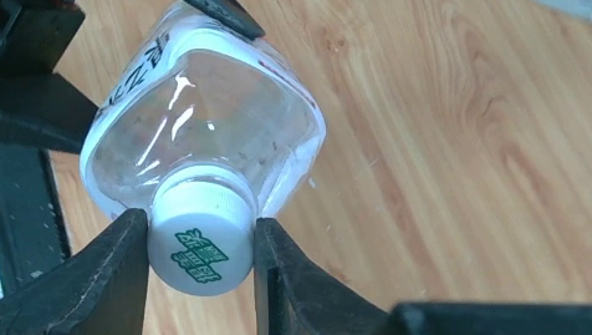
Estimate how far from the lens the white bottle cap located at (198, 252) is. Answer in a sentence.

The white bottle cap located at (198, 252) lies at roughly 13.7cm from the camera.

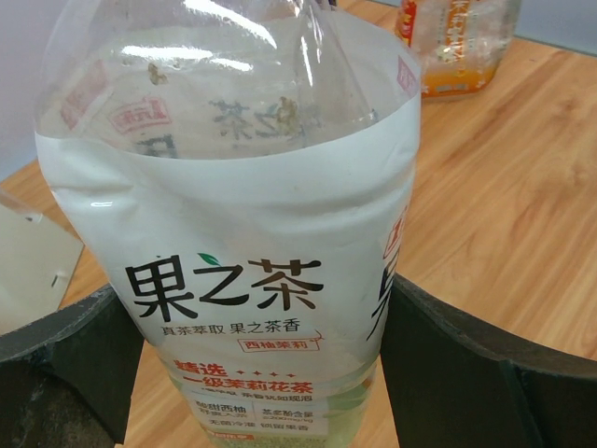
Estimate how far from the lens pixel (551, 138) is. Answer in a sentence.

Pixel (551, 138) lies at roughly 44.7cm from the camera.

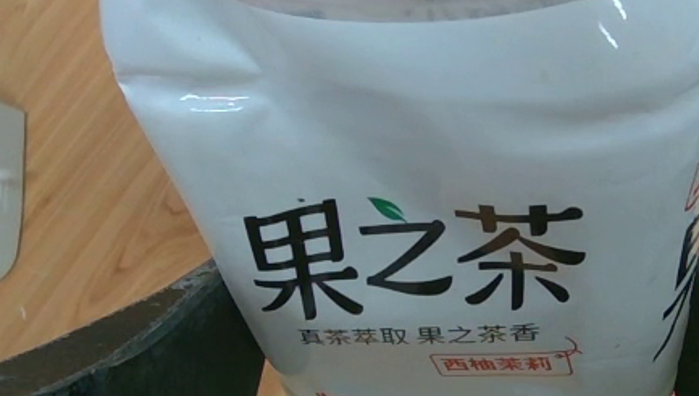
Estimate how far from the lens pixel (677, 181) is. Answer in a sentence.

Pixel (677, 181) lies at roughly 7.9cm from the camera.

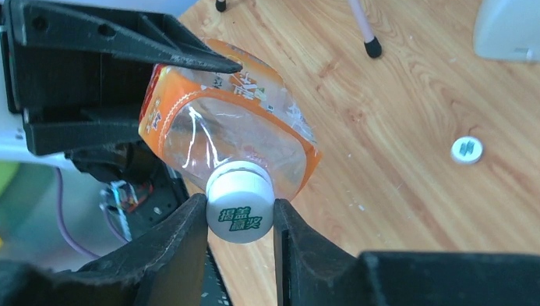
Estimate how far from the lens pixel (199, 208) is. Answer in a sentence.

Pixel (199, 208) lies at roughly 12.3cm from the camera.

